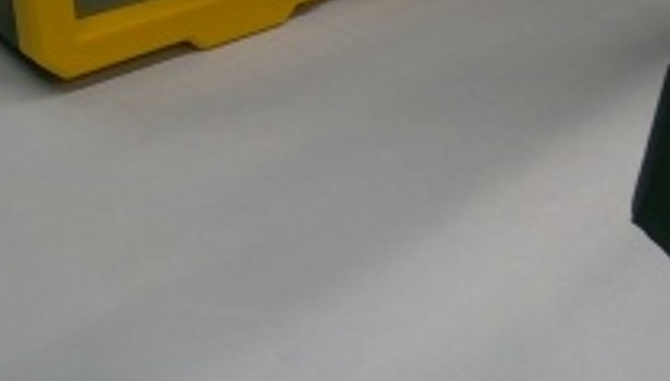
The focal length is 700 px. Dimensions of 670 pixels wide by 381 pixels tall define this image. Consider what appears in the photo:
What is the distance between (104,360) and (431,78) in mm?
191

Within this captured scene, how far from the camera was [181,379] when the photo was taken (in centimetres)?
17.3

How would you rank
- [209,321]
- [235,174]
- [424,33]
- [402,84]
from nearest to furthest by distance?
[209,321] < [235,174] < [402,84] < [424,33]

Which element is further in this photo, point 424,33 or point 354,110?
point 424,33

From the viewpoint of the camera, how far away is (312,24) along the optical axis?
34.1 cm

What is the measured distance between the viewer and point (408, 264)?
215 mm

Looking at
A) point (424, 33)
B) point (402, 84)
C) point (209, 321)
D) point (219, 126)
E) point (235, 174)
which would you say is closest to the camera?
point (209, 321)

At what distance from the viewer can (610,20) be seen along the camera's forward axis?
1.238ft

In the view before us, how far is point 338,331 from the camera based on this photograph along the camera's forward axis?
0.191 m

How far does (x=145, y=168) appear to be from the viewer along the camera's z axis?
0.236 meters

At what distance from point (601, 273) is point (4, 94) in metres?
0.224

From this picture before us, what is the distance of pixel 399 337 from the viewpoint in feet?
0.632

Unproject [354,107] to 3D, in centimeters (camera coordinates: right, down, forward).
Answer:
(0.7, -3.4, 28.2)

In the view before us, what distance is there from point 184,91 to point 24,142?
0.222 ft

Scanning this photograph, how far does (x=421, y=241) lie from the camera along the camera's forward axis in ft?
0.733

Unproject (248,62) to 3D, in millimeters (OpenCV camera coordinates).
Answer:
(-39, -57, 304)

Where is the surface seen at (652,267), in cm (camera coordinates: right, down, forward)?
(9.5, 2.3, 22.6)

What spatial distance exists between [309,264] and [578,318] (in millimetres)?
76

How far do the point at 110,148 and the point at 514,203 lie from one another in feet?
0.464

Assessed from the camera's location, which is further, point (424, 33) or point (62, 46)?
point (424, 33)

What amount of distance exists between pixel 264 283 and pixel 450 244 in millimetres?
61

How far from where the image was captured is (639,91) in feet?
1.043

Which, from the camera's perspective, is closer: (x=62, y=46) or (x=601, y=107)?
(x=62, y=46)
